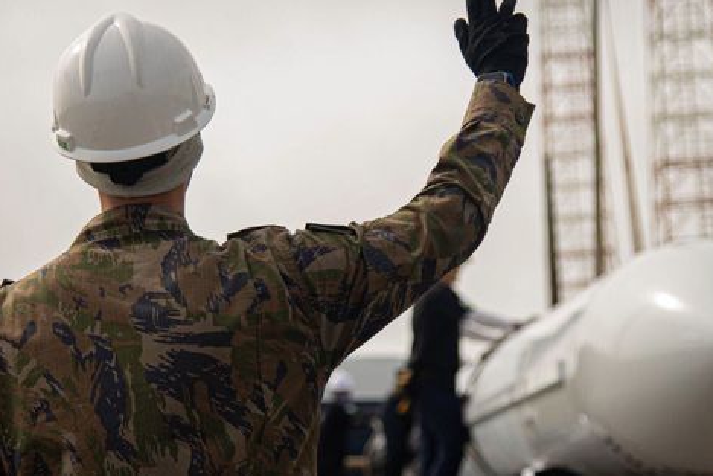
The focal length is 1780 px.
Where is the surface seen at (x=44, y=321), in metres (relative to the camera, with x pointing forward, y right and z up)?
(2.76, -0.48, -0.13)

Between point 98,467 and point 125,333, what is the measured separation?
0.20 meters

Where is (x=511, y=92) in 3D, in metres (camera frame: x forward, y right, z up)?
(2.97, 0.26, 0.24)

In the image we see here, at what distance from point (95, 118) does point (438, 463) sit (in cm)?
790

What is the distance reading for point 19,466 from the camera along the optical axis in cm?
275

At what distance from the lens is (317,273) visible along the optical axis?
269cm

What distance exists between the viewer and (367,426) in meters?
16.3

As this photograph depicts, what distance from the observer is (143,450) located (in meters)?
2.65

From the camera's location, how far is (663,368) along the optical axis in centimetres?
724

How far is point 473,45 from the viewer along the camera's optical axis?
3.06 meters

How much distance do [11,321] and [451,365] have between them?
7810 mm

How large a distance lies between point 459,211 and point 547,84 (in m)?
61.8

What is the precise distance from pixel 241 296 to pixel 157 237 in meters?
0.21

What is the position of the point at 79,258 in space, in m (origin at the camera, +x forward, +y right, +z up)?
(2.79, -0.43, -0.03)

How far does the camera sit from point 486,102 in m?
2.94

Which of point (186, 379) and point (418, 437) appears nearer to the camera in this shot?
point (186, 379)

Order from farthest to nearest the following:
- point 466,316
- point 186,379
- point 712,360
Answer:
point 466,316, point 712,360, point 186,379

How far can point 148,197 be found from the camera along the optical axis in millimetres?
2856

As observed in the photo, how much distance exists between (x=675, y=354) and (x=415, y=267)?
183 inches

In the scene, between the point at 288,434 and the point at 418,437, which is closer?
the point at 288,434

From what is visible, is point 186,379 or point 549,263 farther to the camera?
point 549,263

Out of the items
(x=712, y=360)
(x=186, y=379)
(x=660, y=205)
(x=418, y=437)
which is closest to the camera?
(x=186, y=379)

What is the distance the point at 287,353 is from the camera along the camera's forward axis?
269 centimetres
